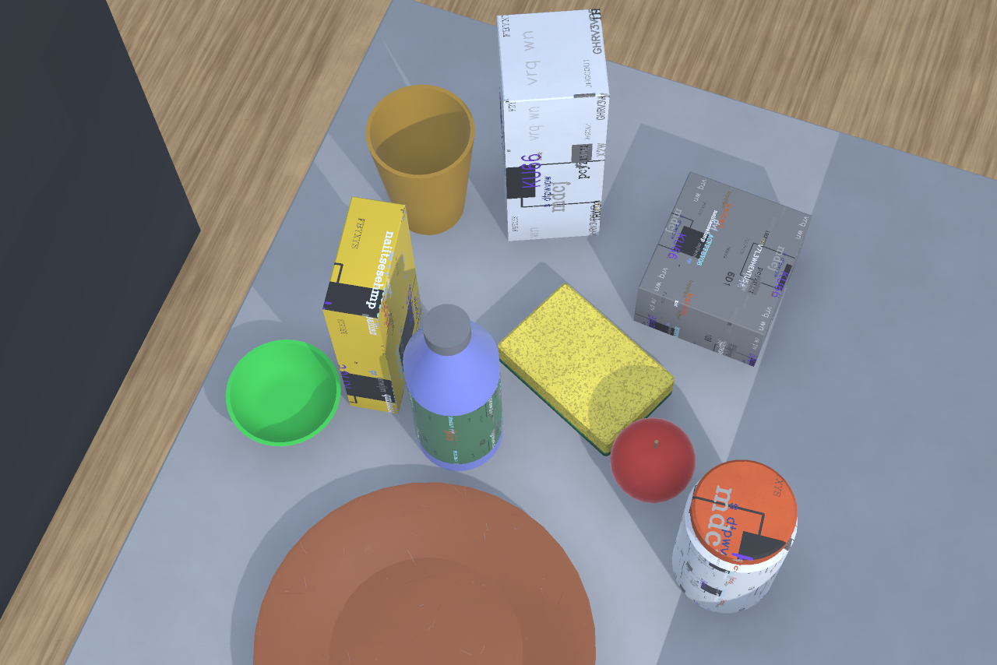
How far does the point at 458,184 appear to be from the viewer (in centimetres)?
116.1

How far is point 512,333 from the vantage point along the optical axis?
1.159m

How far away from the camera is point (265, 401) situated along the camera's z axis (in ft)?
3.828

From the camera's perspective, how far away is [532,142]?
1089 millimetres

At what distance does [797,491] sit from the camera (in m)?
1.134

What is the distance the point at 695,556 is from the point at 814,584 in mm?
132

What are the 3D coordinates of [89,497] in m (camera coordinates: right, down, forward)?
(-0.470, 0.189, 1.829)

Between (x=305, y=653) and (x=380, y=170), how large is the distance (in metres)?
0.343

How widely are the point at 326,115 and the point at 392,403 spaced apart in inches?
37.56

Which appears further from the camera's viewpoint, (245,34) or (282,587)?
(245,34)

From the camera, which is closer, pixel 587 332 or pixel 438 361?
pixel 438 361

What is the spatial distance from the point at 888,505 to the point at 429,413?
0.338m

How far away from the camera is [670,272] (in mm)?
1142

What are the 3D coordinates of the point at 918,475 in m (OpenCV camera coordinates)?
(0.300, 0.102, 1.137)

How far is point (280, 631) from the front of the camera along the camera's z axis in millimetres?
1084

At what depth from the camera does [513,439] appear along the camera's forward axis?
1.155m

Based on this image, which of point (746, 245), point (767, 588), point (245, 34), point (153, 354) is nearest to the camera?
point (767, 588)
